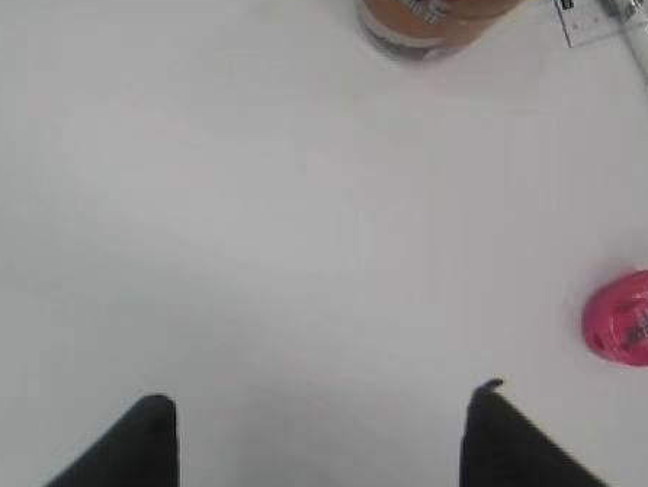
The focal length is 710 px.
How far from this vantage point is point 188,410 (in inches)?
11.57

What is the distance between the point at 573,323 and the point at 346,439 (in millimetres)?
114

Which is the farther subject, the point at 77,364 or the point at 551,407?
the point at 551,407

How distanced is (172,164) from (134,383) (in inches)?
3.57

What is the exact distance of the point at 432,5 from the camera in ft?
0.814

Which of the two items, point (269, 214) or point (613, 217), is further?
point (613, 217)

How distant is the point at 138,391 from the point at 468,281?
0.485ft

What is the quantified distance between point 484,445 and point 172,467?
49 mm

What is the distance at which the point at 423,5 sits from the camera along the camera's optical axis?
0.822 feet

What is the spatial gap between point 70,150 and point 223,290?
0.272 feet

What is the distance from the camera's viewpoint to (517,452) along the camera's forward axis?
97mm

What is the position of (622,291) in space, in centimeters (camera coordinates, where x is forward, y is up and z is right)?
(31.4, -2.1, 12.9)

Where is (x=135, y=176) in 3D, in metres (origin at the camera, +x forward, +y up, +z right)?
(0.290, 0.027, -0.077)

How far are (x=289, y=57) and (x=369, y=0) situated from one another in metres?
0.041

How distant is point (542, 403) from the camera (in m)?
0.320

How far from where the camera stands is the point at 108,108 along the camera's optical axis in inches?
11.37

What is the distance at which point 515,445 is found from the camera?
0.098m

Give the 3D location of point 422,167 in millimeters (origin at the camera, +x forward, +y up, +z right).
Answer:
(311, 33, 42)

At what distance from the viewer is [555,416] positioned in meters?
0.321

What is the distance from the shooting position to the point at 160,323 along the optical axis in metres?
0.292
